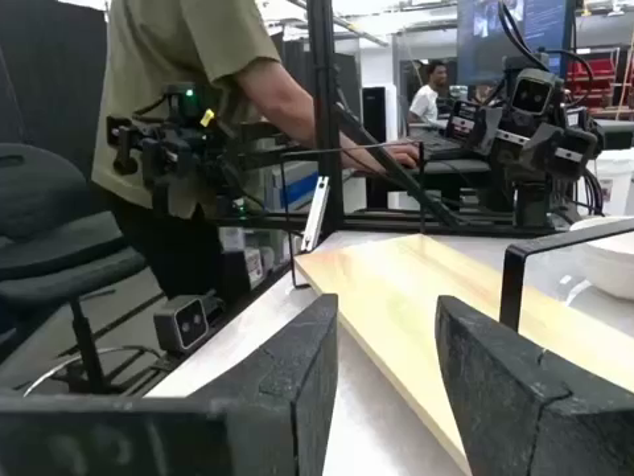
At which pixel can you see a person, and how far away, in meters?
Answer: (182, 42), 0.737 meters
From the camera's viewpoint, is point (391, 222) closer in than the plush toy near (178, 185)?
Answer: There isn't a plush toy in this view.
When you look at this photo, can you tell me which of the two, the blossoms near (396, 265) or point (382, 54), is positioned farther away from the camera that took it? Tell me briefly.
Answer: I don't see the blossoms anywhere in the frame.
